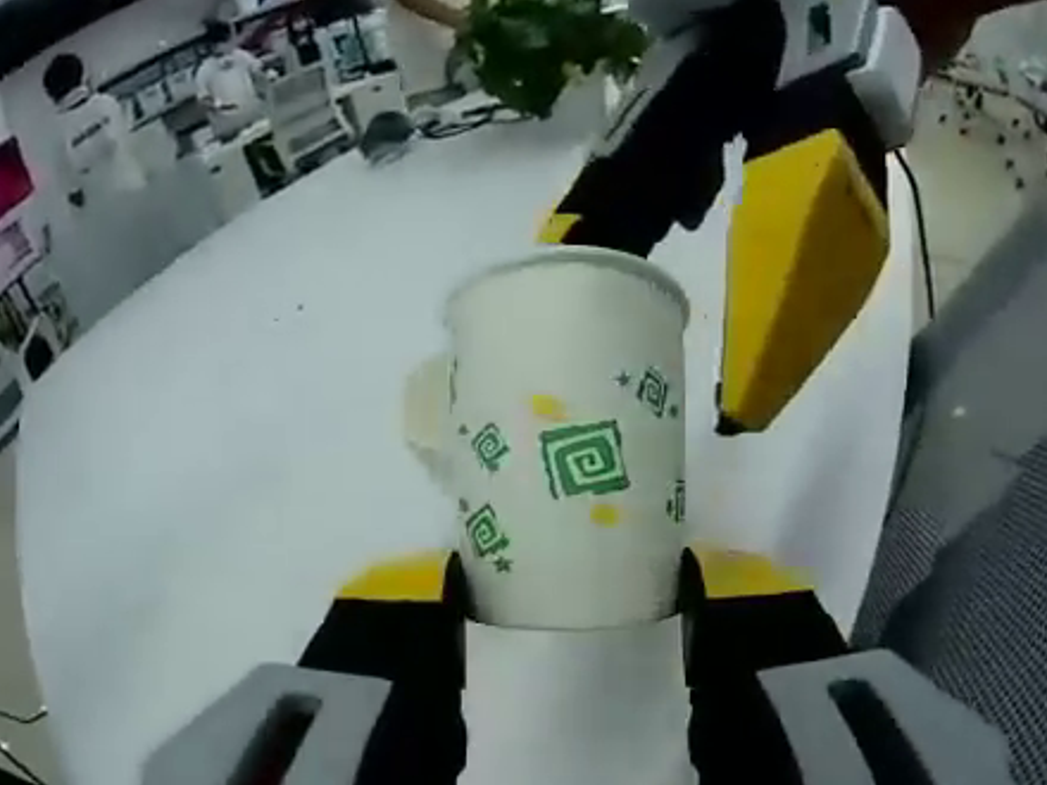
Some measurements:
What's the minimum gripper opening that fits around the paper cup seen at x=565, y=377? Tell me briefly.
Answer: To grasp the paper cup seen at x=565, y=377, the gripper must open about 5.3 centimetres.
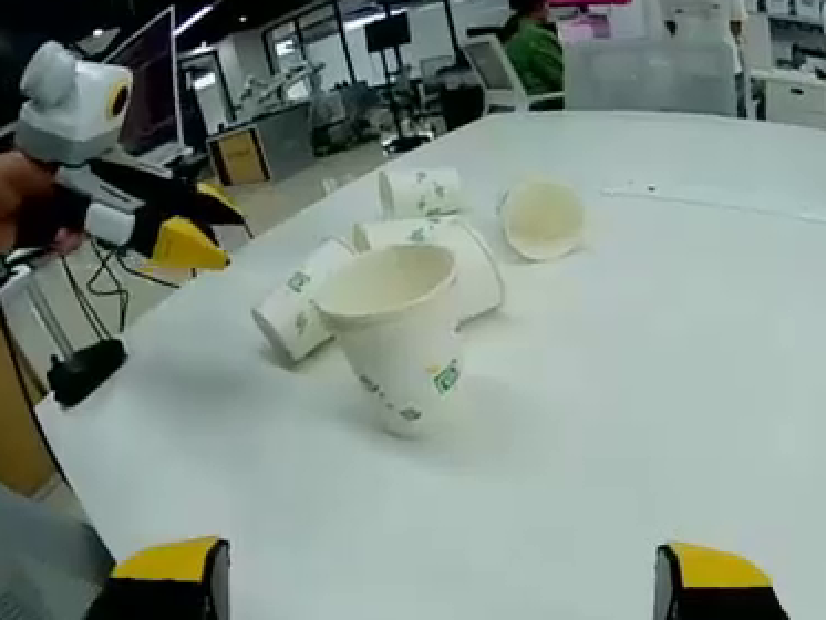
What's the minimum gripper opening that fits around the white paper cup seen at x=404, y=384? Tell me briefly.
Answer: To grasp the white paper cup seen at x=404, y=384, the gripper must open about 5.8 centimetres.
